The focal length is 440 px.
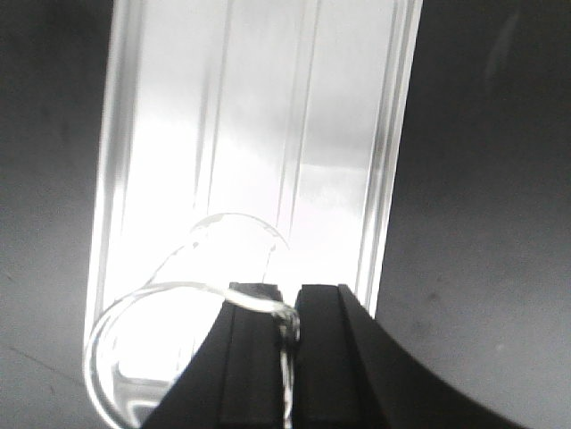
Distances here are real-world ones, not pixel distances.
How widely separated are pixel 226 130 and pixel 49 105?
9.8 centimetres

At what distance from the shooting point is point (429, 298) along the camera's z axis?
22.7 centimetres

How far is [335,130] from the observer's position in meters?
0.22

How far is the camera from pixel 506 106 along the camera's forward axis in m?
0.22

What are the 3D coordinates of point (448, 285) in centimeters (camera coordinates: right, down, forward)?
(8.3, 4.3, 22.6)

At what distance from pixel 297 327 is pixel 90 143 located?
0.620ft

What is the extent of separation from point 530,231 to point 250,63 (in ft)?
0.54

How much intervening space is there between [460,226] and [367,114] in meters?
0.07

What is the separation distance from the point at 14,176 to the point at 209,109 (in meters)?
0.11

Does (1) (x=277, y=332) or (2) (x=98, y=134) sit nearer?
(1) (x=277, y=332)

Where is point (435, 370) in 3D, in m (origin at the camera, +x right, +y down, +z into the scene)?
(0.077, 0.087, 0.227)

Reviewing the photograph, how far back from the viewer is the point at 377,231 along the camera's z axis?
0.22 meters

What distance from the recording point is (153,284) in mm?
215

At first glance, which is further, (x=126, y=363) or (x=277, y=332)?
(x=126, y=363)

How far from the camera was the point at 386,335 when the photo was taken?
0.09 metres

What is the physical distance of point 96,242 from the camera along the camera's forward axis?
0.24 m

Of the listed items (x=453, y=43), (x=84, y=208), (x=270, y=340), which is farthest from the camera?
(x=84, y=208)

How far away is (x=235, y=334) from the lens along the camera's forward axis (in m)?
0.09

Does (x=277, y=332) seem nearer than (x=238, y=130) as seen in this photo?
Yes

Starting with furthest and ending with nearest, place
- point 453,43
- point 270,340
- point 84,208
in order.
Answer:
point 84,208, point 453,43, point 270,340

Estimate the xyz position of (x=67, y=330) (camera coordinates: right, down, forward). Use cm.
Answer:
(-11.9, 7.1, 24.5)

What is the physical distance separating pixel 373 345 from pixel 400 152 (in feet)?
0.51

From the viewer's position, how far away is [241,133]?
228 mm
